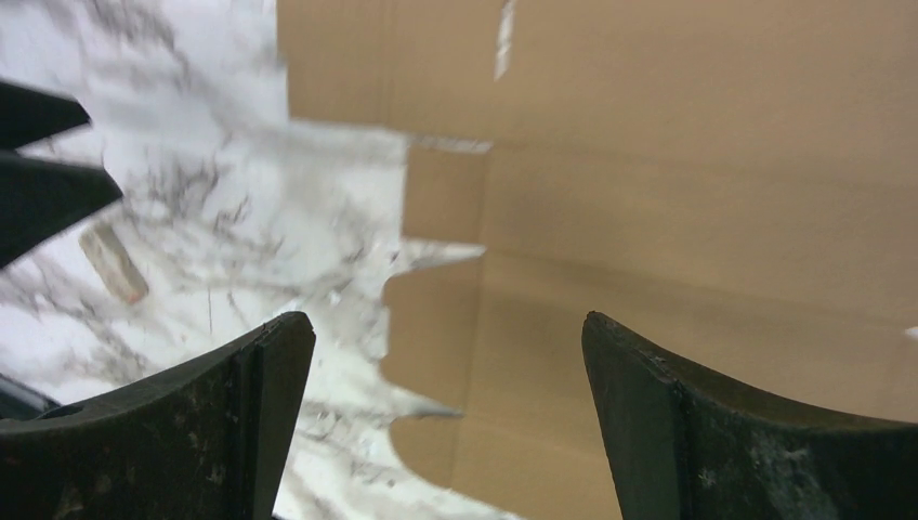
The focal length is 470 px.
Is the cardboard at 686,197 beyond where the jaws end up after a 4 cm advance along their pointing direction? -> yes
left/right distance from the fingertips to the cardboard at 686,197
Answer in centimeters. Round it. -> Should be 10 cm to the right.
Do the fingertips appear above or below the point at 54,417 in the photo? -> In the photo, the fingertips are above the point at 54,417.
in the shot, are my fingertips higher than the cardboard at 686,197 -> No.
